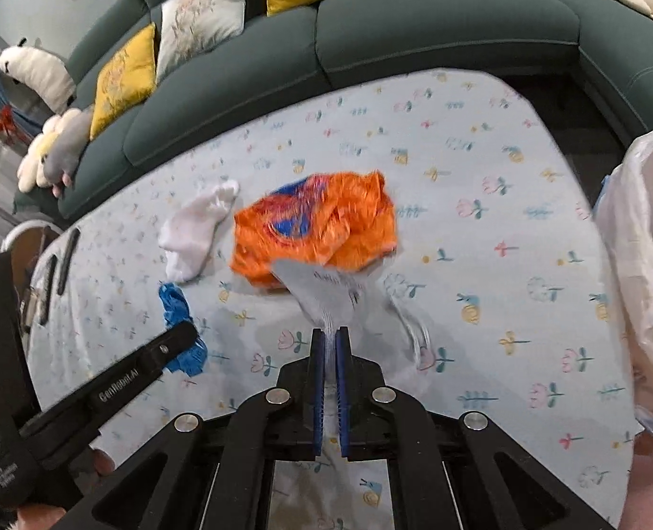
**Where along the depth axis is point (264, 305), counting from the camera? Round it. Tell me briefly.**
23 centimeters.

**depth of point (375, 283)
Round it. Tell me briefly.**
Somewhere near 20 centimeters.

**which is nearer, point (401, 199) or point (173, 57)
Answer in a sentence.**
Point (401, 199) is closest.

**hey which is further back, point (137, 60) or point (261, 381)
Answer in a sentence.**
Point (137, 60), it's more distant.

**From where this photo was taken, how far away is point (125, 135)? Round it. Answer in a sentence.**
Its depth is about 78 centimeters.

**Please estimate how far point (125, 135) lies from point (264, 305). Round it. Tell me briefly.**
Around 99 centimeters, point to point.

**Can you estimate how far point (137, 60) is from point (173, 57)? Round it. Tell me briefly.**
Just about 26 centimeters.

